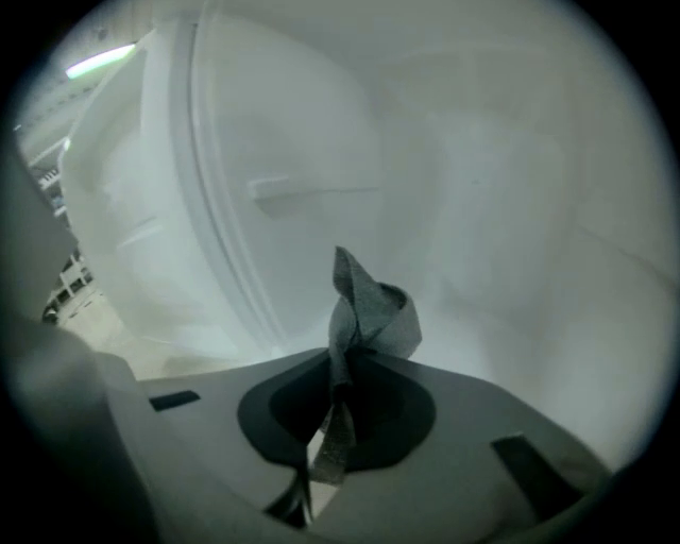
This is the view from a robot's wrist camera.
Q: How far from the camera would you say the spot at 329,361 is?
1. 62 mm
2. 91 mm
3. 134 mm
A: 2.
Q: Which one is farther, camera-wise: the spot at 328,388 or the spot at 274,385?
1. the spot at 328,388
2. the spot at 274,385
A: 1.
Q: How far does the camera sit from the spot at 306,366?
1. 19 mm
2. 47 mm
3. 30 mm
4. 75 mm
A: 4.
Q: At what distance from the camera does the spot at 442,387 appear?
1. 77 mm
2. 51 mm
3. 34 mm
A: 2.
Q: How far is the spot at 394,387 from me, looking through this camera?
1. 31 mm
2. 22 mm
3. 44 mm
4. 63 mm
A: 4.
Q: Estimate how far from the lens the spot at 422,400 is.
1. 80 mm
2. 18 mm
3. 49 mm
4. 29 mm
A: 3.
